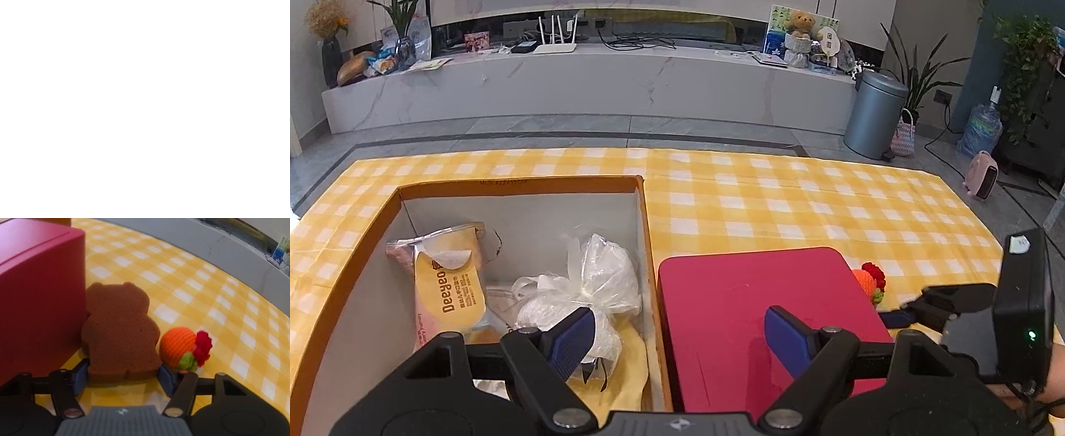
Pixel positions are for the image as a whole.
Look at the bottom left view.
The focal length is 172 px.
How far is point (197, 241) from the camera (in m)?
1.298
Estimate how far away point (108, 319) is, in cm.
13.3
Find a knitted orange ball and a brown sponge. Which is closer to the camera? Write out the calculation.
Knitted orange ball: at (179, 349), depth ≈ 15.0 cm
Brown sponge: at (119, 333), depth ≈ 12.7 cm
Depths: 12.7 < 15.0
Closer: brown sponge
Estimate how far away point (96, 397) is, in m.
0.142
